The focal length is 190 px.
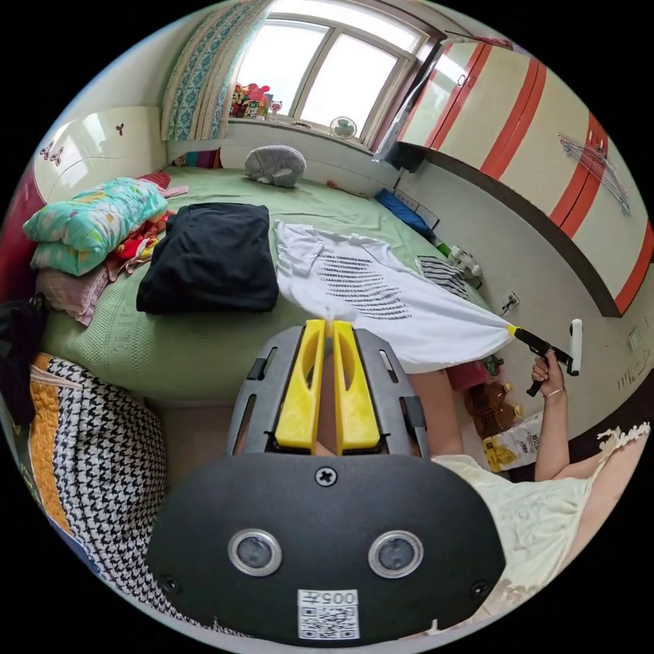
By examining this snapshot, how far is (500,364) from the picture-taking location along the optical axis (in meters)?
1.253

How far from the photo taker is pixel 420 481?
46mm

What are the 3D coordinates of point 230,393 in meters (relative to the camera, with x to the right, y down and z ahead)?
(-0.285, 0.176, 0.482)

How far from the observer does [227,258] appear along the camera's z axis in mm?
453

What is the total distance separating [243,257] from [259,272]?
63 mm

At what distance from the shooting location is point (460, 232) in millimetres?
1521

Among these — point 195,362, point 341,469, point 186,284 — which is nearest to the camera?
point 341,469

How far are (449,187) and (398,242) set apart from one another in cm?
124.7

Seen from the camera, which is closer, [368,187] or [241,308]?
[241,308]

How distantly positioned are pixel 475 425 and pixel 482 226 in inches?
72.82

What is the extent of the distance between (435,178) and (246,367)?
260.3 cm

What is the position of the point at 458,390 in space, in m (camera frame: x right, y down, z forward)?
(1.148, 0.537, 1.459)

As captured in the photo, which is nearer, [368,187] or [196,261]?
[196,261]

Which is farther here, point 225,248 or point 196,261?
point 225,248

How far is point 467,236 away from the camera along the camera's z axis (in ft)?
4.808

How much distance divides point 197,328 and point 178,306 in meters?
0.095

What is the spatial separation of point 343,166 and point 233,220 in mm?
2038

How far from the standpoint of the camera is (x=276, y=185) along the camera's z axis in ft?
4.445

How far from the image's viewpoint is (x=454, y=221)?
5.101 ft

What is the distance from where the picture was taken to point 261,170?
3.999 ft

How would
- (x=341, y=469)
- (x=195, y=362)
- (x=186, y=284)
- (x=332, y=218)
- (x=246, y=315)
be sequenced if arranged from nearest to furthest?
(x=341, y=469) < (x=186, y=284) < (x=195, y=362) < (x=246, y=315) < (x=332, y=218)

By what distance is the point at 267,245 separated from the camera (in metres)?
0.591

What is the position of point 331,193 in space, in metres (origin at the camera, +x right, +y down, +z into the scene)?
(0.001, -1.423, 1.680)
